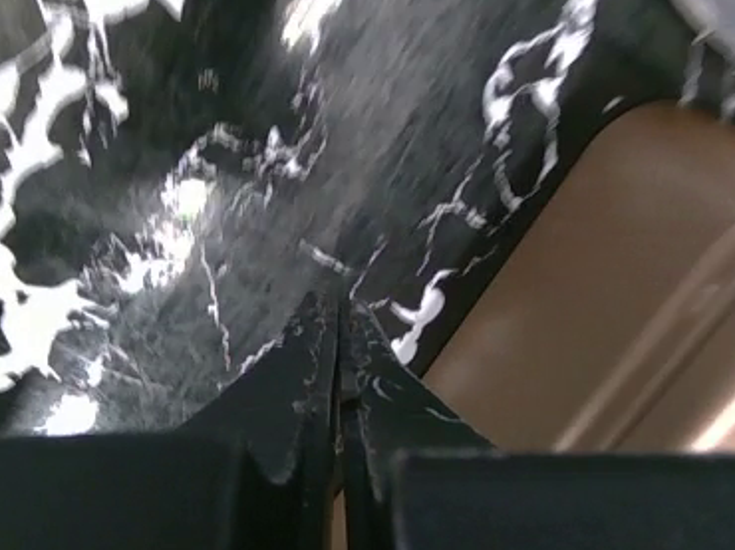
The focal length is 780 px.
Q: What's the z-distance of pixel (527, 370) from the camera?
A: 180 mm
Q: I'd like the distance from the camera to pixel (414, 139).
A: 176 mm
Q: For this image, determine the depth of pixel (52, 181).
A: 162 mm
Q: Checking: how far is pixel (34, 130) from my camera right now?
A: 156 mm
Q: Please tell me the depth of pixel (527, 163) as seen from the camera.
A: 187 mm
